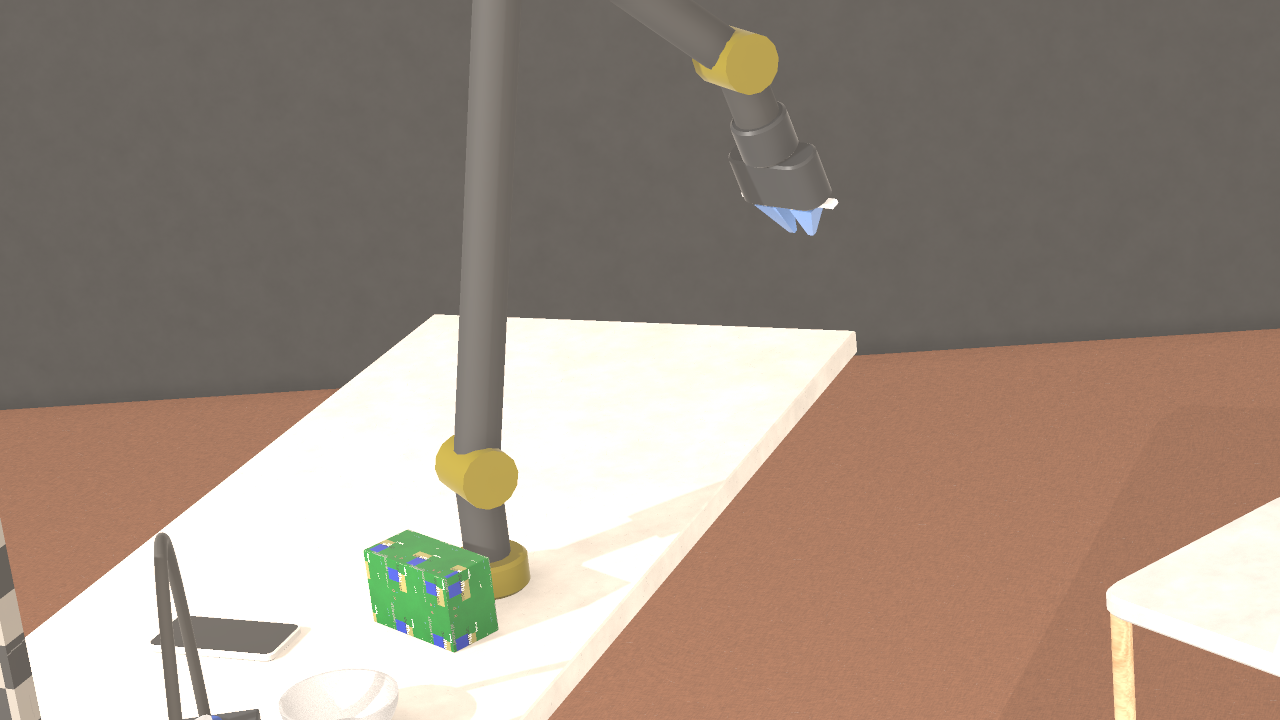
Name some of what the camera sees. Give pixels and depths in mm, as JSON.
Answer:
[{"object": "box", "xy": [431, 590], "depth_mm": 2529}]

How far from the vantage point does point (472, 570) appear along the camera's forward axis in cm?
253.2

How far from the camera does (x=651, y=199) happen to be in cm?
558.7

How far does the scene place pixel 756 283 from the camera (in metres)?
5.63

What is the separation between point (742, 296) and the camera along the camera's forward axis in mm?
5646

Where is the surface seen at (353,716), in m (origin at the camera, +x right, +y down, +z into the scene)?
(-0.263, 0.327, 2.423)

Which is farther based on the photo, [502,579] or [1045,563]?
[1045,563]

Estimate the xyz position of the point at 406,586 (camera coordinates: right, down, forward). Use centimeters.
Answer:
(-22.6, 21.9, 255.7)

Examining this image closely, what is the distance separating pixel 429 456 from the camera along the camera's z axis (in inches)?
118.61

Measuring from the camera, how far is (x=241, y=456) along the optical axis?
5.49 metres

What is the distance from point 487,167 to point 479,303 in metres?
0.13

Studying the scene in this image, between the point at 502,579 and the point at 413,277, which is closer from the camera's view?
the point at 502,579

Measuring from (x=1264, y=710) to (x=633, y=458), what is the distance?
153.6cm

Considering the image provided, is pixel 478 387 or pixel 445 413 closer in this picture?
pixel 478 387

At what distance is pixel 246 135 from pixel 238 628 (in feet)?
10.24

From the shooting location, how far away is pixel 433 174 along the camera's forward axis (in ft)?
18.41

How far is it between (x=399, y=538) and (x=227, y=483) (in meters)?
0.46

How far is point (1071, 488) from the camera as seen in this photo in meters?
4.91
